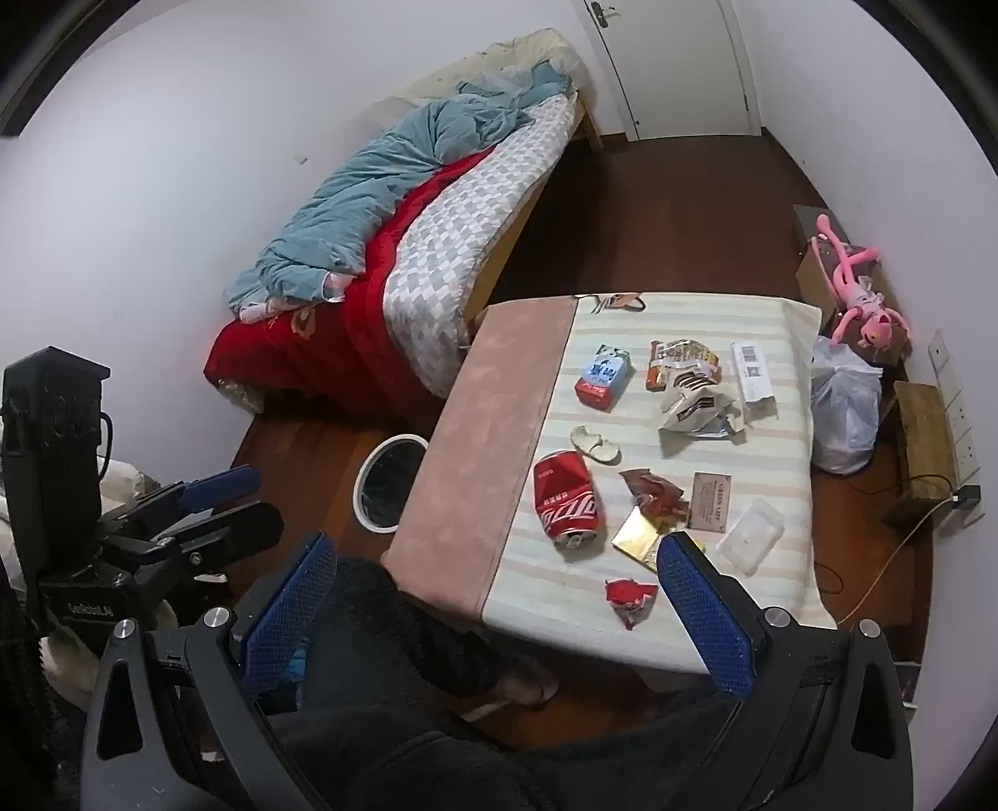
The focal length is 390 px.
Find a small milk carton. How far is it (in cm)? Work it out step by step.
Pixel: (602, 376)
Endpoints: (587, 366), (624, 389)
Size in pixels = √((624 − 587)² + (389 − 366)²) = 44 px
True size ≈ 6.4 cm
Distance = focal length × true size ÷ size in pixels = 390 × 6.4 ÷ 44 = 56.7 cm
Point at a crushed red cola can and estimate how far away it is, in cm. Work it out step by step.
Pixel: (566, 501)
Endpoints: (550, 454), (580, 545)
Size in pixels = √((580 − 550)² + (545 − 454)²) = 96 px
True size ≈ 11.7 cm
Distance = focal length × true size ÷ size in pixels = 390 × 11.7 ÷ 96 = 47.5 cm
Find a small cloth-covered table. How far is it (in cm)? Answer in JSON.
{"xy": [499, 400], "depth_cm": 63.3}
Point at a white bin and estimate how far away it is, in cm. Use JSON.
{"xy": [390, 484], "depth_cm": 99.8}
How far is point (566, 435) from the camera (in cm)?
54.7
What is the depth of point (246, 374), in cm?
148.1
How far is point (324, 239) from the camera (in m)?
0.948
